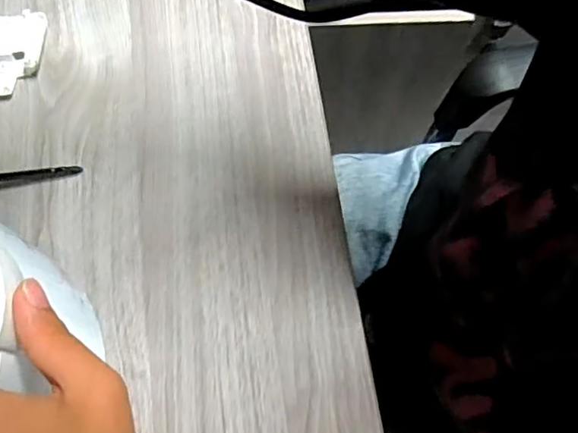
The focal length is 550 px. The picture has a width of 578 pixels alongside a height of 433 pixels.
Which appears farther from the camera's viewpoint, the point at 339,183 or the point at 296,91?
the point at 339,183

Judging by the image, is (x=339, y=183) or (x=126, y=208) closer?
(x=126, y=208)

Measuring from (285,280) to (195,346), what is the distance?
7.8 centimetres

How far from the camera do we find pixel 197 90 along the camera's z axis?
44.9cm

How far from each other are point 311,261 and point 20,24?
32.4 cm

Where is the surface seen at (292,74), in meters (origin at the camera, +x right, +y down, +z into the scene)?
(0.002, -0.116, 0.454)

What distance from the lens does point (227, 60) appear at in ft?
1.501

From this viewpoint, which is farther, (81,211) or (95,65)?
(95,65)

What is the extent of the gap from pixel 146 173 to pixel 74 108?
0.088 m

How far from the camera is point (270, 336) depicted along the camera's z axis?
1.240 feet

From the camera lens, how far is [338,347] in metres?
0.377

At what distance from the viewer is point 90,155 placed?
427 millimetres

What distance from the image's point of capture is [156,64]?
462mm

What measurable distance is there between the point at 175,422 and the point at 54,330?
167mm

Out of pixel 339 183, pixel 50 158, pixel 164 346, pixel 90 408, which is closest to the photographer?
pixel 90 408

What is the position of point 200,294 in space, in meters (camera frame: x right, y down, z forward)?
(-0.063, 0.055, 0.389)

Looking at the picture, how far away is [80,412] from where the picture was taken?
19.7cm

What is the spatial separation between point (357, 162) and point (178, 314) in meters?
0.297

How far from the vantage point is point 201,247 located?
403 millimetres

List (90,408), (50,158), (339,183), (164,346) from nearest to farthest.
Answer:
(90,408) < (164,346) < (50,158) < (339,183)

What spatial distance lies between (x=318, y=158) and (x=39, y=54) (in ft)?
0.824

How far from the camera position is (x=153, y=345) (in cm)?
37.4

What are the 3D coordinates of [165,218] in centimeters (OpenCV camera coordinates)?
(-9.2, 0.1, 41.0)
